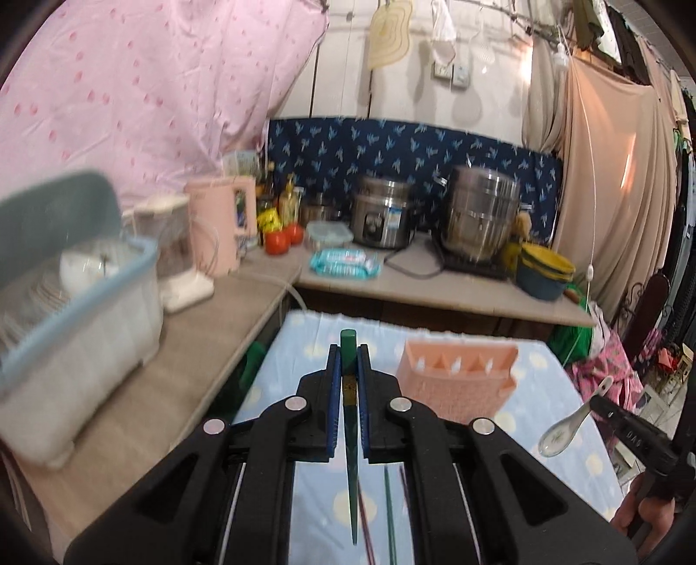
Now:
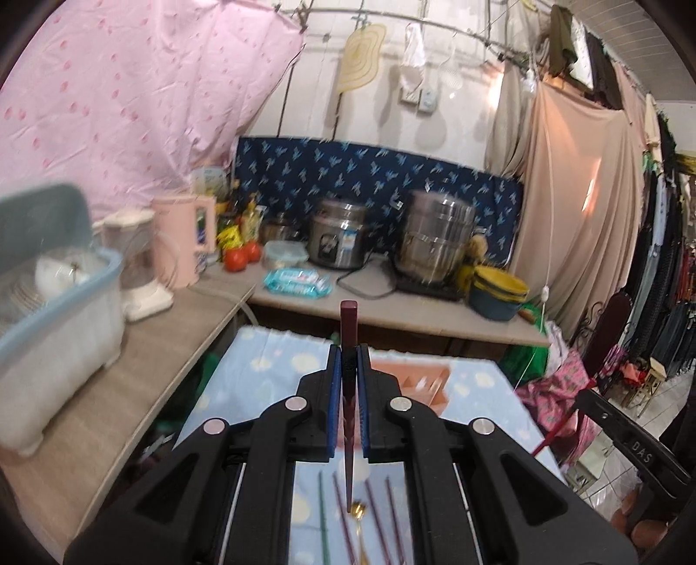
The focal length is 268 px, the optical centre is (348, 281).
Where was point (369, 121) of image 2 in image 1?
[403, 97]
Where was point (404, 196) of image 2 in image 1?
[447, 172]
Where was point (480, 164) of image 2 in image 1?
[518, 139]
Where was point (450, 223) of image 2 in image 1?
[497, 199]
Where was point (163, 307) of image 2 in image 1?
[204, 296]
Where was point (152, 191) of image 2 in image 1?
[183, 177]
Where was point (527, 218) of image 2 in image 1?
[569, 195]
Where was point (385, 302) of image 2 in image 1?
[435, 282]
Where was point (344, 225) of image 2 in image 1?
[388, 203]
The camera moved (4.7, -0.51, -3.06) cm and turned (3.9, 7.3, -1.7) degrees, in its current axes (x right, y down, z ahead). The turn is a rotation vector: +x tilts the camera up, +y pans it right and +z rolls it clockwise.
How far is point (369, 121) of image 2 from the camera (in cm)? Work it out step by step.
In image 1: (403, 97)
Lens distortion: too large to triangulate
Depth by eye ≈ 115.1 cm
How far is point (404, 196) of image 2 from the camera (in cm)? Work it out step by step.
In image 1: (447, 172)
Lens distortion: too large to triangulate
Depth by eye ≈ 118.0 cm
